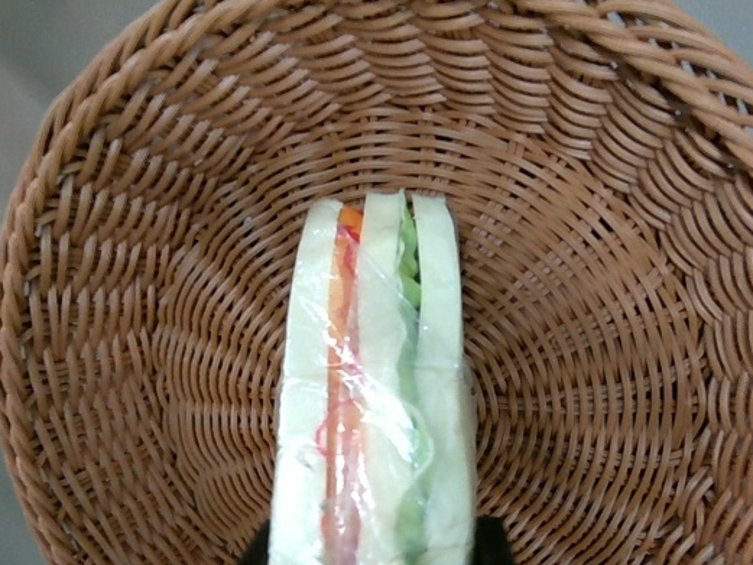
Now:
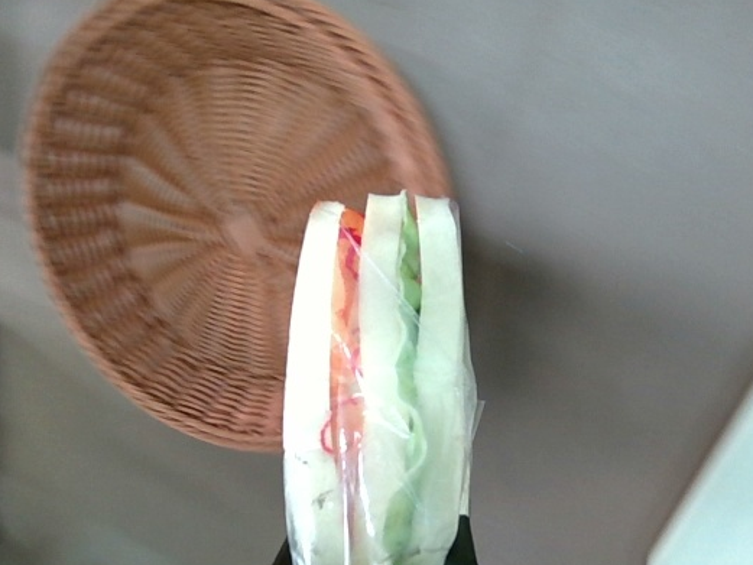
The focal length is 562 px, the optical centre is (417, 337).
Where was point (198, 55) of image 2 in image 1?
[456, 102]
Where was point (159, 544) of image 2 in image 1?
out of view
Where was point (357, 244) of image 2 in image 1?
moved
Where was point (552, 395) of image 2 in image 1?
out of view
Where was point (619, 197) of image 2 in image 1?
out of view
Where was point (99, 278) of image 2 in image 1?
[93, 364]
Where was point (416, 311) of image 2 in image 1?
moved
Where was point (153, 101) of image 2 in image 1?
[327, 131]
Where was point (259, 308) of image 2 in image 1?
hidden
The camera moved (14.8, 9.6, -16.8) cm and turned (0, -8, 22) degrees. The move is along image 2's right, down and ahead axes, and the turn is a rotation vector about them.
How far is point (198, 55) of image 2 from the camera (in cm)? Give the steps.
Same point in image 1: (456, 102)
Lens distortion: small
With the camera's turn undone = (456, 102) rotated by (0, 8, -22) degrees = (442, 88)
Parallax in x = 442 − 198 = 244 px
Pixels from centre = 442 − 417 = 25 px
Depth = (focal length × move right − pixels from centre × move ahead) ÷ parallax = (562 × 14.8 − 25 × (-16.8)) ÷ 244 = (8317.6 − (-420)) ÷ 244 = 8737.6 ÷ 244 = 35.8 cm
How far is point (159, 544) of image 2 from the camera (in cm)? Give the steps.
Same point in image 1: out of view, so can't triangulate
Depth ≈ 52.6 cm
